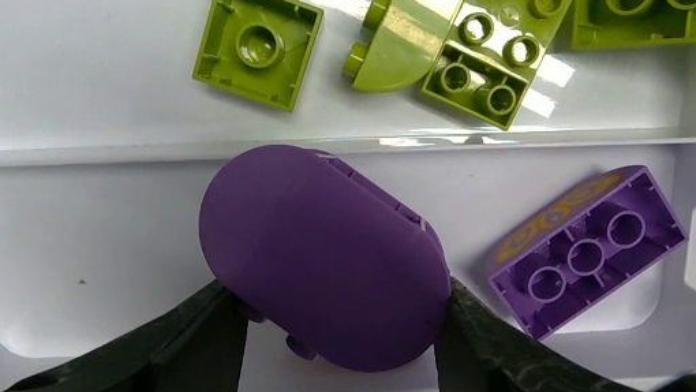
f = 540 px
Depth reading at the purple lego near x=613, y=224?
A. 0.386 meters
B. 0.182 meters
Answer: B
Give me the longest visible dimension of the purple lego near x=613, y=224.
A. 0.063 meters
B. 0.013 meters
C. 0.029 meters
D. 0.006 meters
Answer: A
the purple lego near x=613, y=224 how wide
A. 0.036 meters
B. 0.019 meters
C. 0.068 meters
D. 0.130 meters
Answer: A
